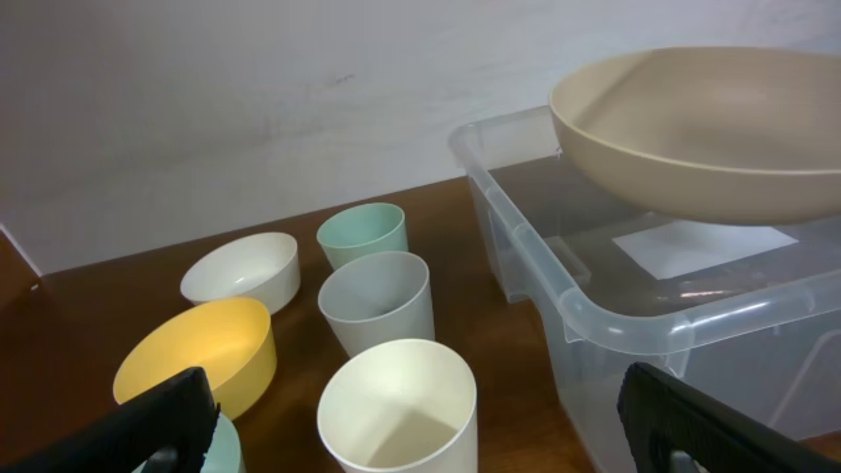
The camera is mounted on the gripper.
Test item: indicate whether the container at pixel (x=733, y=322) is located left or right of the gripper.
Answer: Pretty sure it's right.
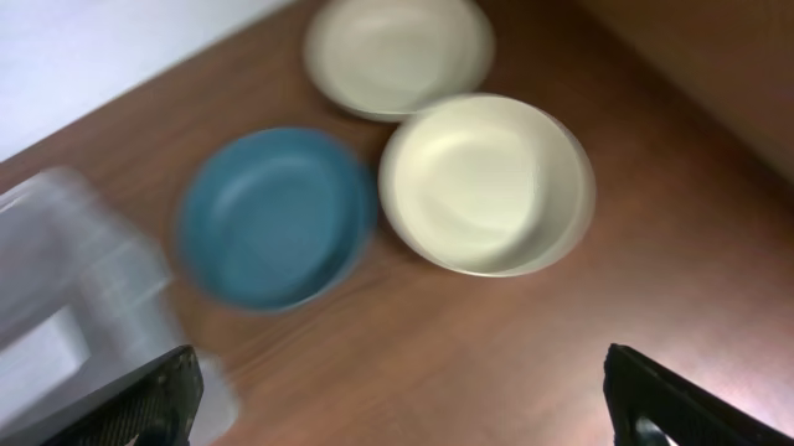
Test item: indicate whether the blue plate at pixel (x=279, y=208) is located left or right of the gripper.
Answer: Pretty sure it's left.
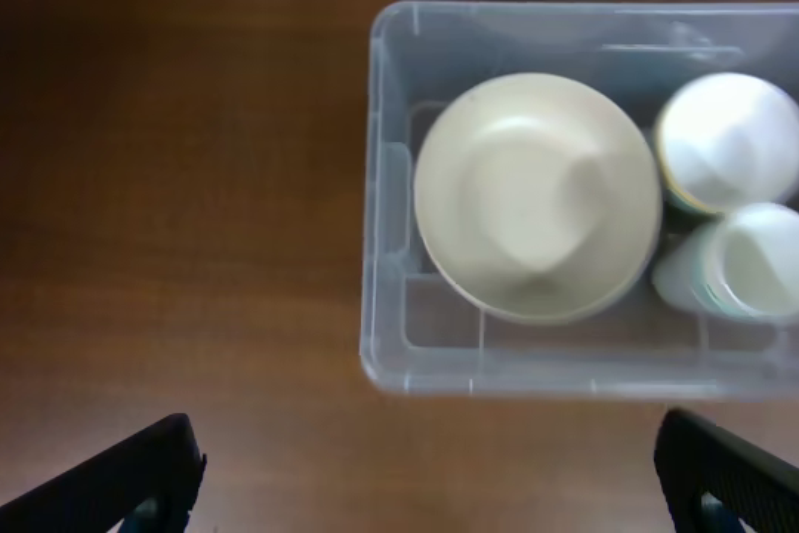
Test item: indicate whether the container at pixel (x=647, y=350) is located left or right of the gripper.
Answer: Pretty sure it's right.
